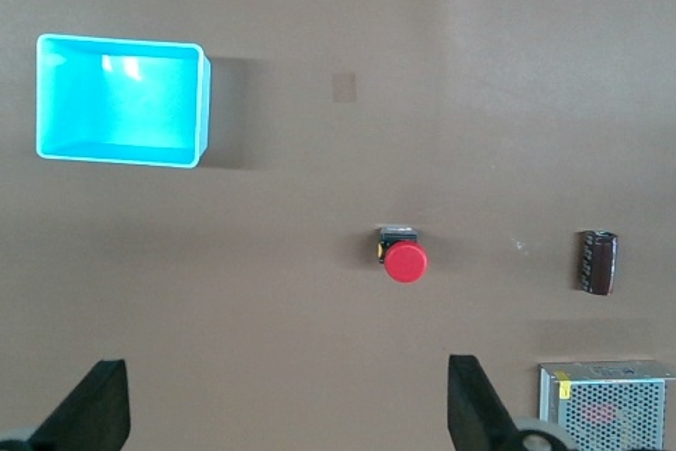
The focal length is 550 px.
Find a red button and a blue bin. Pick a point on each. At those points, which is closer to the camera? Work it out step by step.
Red button: at (407, 257), depth ≈ 49.3 cm
Blue bin: at (119, 101), depth ≈ 54.7 cm
Comparison: 49.3 < 54.7
Closer to the camera: red button
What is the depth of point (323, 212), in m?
0.56
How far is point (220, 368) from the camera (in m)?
0.58
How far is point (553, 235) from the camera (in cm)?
56.9
